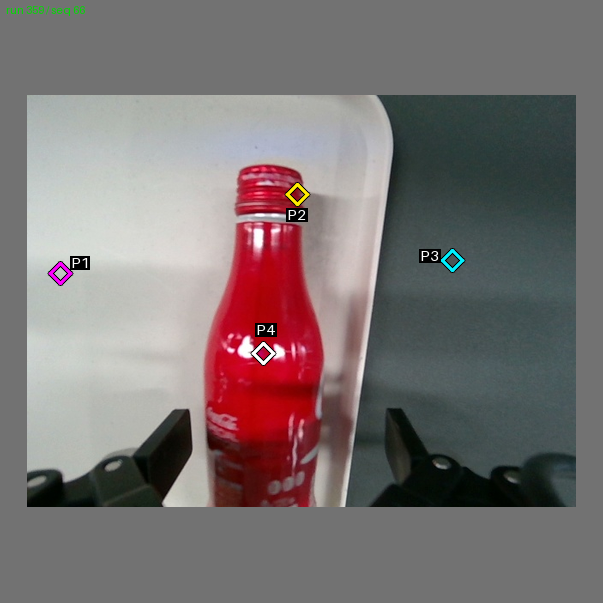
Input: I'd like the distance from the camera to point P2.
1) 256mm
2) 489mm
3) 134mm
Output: 3
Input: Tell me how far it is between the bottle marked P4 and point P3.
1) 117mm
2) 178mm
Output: 1
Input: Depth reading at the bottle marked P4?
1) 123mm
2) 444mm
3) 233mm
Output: 1
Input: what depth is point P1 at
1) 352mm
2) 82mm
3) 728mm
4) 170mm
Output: 4
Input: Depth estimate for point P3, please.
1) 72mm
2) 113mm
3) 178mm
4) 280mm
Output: 3
